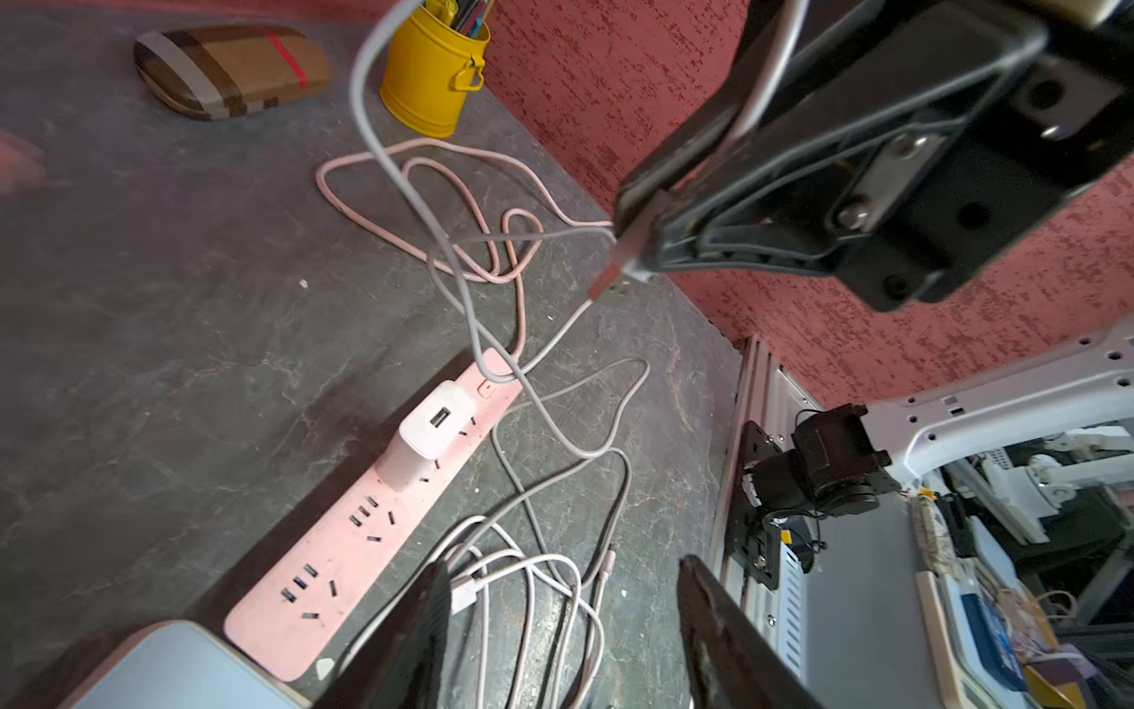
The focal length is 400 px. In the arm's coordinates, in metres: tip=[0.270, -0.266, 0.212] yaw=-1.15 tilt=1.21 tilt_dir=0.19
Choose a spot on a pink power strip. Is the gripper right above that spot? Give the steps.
Pink power strip: pixel (281, 624)
Where the gripper would land: (386, 648)
Gap right in the picture: about -0.057 m
Gap up in the picture: about 0.005 m
Picture right, in the arm's axes = (cos(yaw), sin(yaw)) = (cos(-1.15), sin(-1.15)) = (0.408, -0.913)
Picture up, in the arm's axes = (-sin(yaw), cos(yaw)) = (0.913, 0.408)
Move = gap right * picture right + gap up * picture up = -0.057 * (0.408, -0.913) + 0.005 * (0.913, 0.408) = (-0.019, 0.054) m
Goal = tip + move = (0.270, -0.266) + (-0.019, 0.054) = (0.251, -0.212) m
Length of the move = sqrt((-0.019)^2 + 0.054^2) = 0.057 m
Lined up (within 0.02 m)? 0.057 >= 0.02, so no
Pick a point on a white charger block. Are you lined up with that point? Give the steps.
White charger block: pixel (443, 415)
Where the gripper would land: (386, 648)
Gap right in the picture: about -0.013 m (measured in the arm's xy plane; from this camera angle, the point appears right of the landing spot)
Gap up in the picture: about 0.096 m
Picture right, in the arm's axes = (cos(yaw), sin(yaw)) = (cos(-1.15), sin(-1.15)) = (0.408, -0.913)
Picture up, in the arm's axes = (-sin(yaw), cos(yaw)) = (0.913, 0.408)
Move = gap right * picture right + gap up * picture up = -0.013 * (0.408, -0.913) + 0.096 * (0.913, 0.408) = (0.082, 0.051) m
Goal = tip + move = (0.270, -0.266) + (0.082, 0.051) = (0.352, -0.215) m
Length of the move = sqrt(0.082^2 + 0.051^2) = 0.097 m
Lined up (within 0.02 m)? 0.097 >= 0.02, so no
